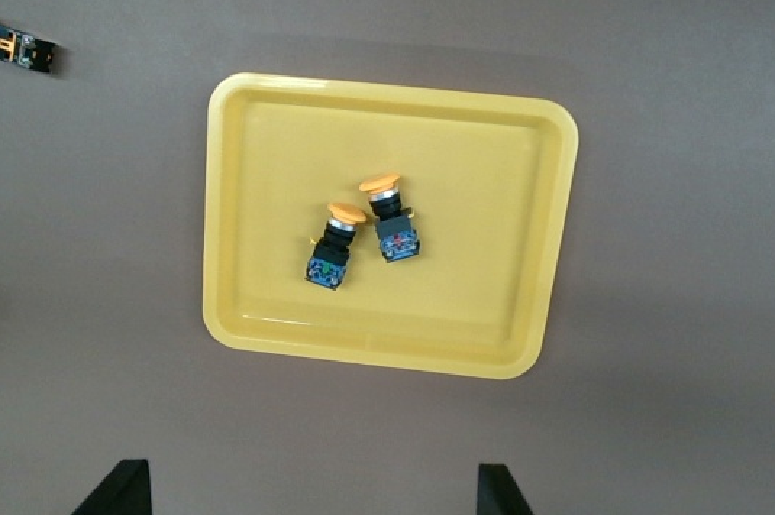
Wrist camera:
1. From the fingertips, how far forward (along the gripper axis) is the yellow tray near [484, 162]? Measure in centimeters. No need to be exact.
The yellow tray near [484, 162]: 38 centimeters.
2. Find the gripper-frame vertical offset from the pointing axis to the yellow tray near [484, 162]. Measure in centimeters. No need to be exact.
Shift 12 centimeters up.
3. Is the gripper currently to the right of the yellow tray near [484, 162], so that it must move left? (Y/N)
N
